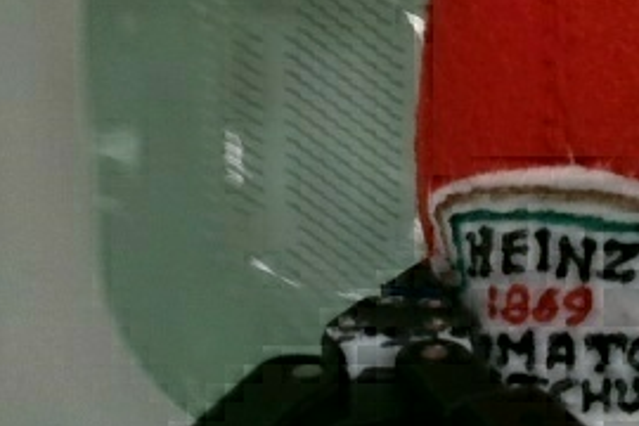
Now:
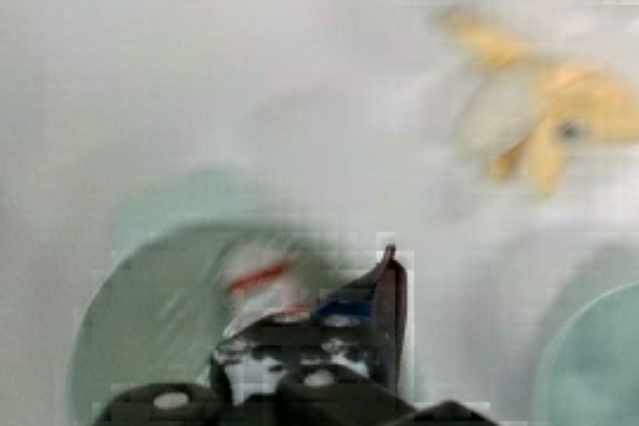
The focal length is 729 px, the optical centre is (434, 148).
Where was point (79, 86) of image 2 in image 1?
out of view
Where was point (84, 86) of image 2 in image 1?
out of view
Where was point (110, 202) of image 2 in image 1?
out of view
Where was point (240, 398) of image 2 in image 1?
on the gripper
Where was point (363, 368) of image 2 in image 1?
on the gripper
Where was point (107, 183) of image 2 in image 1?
out of view
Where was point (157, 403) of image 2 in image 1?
on the gripper
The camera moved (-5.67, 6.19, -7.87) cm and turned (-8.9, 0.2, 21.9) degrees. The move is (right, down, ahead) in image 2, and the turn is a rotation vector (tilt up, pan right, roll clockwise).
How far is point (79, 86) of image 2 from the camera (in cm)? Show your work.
In image 1: out of view, so can't triangulate
Depth ≈ 41.1 cm
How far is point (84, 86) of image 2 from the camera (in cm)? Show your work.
In image 1: out of view, so can't triangulate
Depth ≈ 41.1 cm
